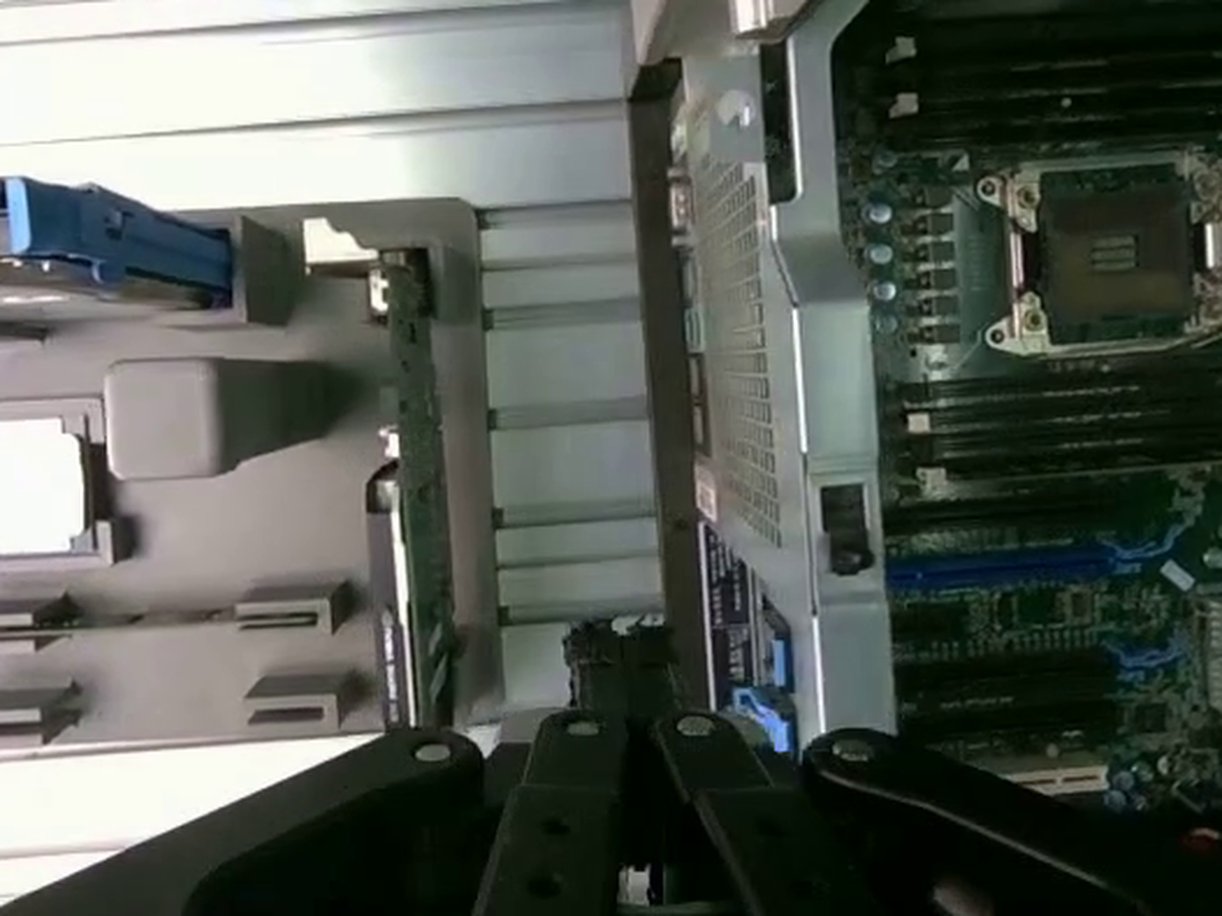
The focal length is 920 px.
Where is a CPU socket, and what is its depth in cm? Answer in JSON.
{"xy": [1114, 258], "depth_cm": 34.6}
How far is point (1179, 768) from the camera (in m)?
0.355
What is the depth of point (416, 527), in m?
0.290
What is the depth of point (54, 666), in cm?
35.8
